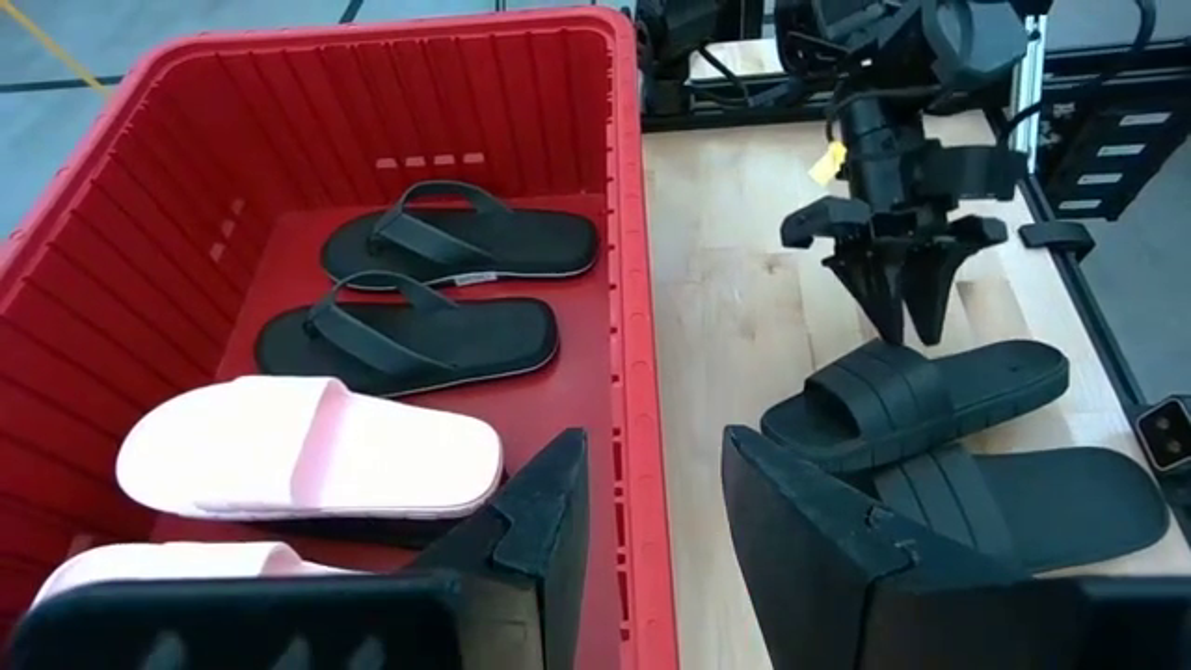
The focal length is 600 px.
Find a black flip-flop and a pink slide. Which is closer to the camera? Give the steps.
Black flip-flop: at (477, 244), depth: about 64.0 cm
Pink slide: at (263, 447), depth: about 41.9 cm
Comparison: 41.9 < 64.0
Answer: pink slide
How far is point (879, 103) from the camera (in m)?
0.427
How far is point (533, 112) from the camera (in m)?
0.595
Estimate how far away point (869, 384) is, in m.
0.423
